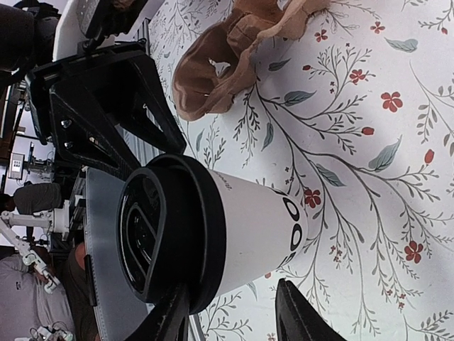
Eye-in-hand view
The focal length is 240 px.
How big is the sideways gap from the hand to the brown pulp cup carrier at (x=235, y=42), and which way? From here, 0.7 centimetres right.
What's the forward offset of the brown pulp cup carrier at (x=235, y=42) from the fingertips along the tool axis? Looks like 17.8 centimetres.
